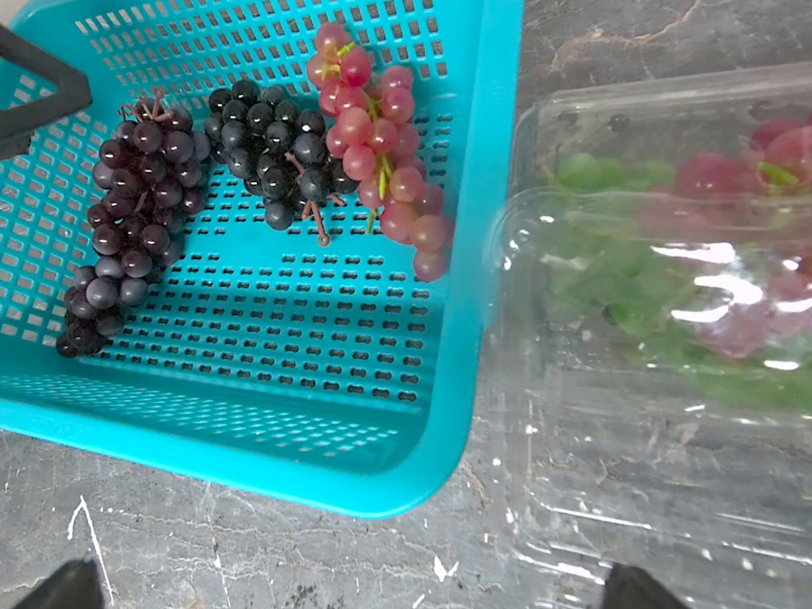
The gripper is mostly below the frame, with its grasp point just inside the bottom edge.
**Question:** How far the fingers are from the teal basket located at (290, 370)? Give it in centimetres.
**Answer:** 21.2

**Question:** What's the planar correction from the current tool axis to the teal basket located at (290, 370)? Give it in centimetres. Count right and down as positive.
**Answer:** [-4.2, 8.5]

